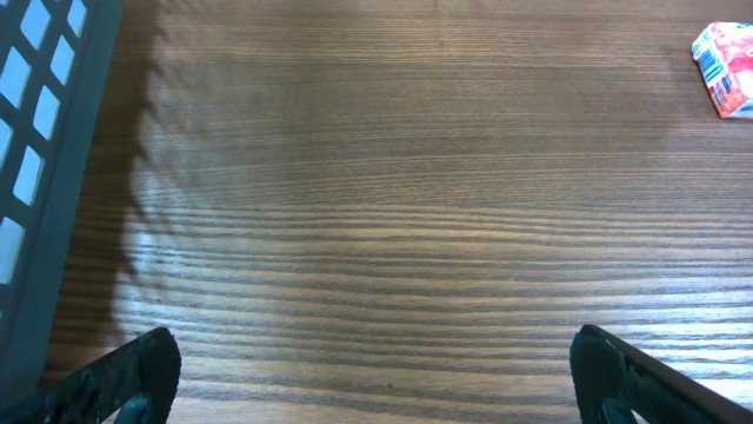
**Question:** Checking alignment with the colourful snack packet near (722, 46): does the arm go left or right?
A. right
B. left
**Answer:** A.

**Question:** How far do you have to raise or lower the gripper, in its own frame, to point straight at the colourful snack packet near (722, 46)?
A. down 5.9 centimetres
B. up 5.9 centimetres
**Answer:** B.

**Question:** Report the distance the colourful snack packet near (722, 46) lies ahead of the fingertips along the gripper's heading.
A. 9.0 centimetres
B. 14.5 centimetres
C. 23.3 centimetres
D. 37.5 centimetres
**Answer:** C.

